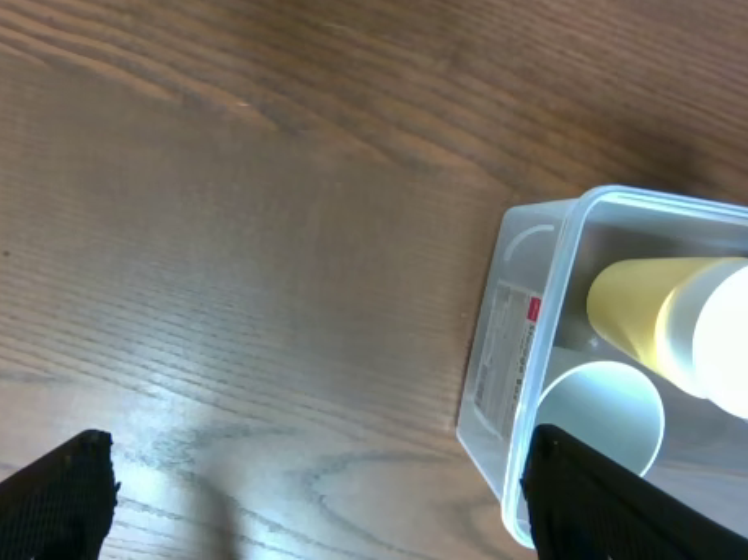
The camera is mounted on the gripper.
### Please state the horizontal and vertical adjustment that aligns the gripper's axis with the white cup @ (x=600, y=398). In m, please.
right by 0.157 m / down by 0.115 m

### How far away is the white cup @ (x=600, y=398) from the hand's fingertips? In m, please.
~0.247 m

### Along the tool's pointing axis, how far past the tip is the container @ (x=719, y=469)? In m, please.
~0.210 m

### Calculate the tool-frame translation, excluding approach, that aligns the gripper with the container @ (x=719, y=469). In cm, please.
right by 30.2 cm / down by 23.0 cm

